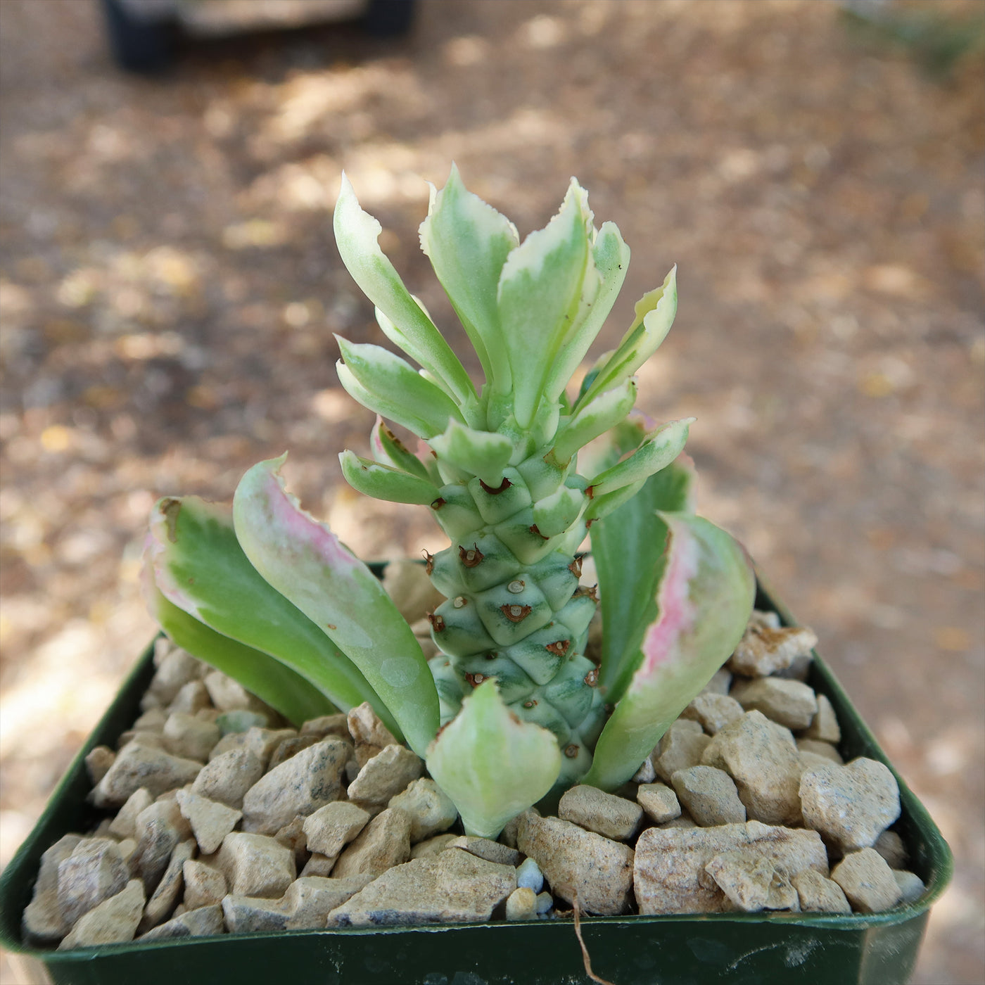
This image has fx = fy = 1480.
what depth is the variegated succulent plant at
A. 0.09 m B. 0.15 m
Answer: B
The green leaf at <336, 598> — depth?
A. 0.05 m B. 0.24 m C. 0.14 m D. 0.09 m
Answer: C
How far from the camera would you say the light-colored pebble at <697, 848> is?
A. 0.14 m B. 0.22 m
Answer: A
